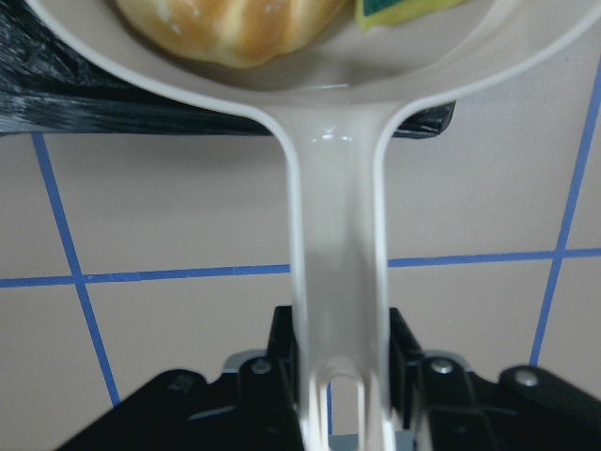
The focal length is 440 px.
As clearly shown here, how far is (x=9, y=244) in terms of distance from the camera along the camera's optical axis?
40.7 centimetres

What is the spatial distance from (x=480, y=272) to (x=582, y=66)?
0.21 m

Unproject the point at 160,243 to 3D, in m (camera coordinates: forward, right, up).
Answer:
(0.415, -0.140, -0.018)

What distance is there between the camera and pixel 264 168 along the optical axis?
390mm

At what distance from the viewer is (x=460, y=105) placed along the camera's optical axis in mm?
377

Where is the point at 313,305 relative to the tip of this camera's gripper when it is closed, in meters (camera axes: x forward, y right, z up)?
(-0.021, -0.010, 0.013)

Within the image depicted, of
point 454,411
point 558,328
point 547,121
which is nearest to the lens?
point 454,411

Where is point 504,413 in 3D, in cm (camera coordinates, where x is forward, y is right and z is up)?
(10.0, 4.5, -4.3)

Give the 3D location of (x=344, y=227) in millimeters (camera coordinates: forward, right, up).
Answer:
(138, 11, -1)

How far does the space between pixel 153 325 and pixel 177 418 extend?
386 millimetres

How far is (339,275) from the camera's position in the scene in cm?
13.8

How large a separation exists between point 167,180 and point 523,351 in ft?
1.40

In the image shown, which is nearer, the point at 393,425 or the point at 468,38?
the point at 393,425

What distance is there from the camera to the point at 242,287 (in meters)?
0.44

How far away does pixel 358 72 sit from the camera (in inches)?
7.35

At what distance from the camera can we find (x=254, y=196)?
401 mm

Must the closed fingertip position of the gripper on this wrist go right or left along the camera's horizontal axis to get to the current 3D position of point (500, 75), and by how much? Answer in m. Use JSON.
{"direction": "right", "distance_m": 0.051}

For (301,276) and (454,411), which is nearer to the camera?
(454,411)

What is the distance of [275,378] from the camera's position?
0.10m

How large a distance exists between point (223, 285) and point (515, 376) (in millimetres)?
361

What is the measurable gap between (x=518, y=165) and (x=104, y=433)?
404 millimetres

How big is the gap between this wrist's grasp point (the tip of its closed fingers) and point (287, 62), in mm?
113

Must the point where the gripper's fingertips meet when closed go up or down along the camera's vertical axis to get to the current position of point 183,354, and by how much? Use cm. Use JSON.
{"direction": "down", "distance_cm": 10.1}

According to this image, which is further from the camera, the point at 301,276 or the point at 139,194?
the point at 139,194

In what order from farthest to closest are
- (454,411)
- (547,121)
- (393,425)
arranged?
1. (547,121)
2. (393,425)
3. (454,411)

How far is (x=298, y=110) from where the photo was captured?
0.14 metres

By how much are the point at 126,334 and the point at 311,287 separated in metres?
0.38
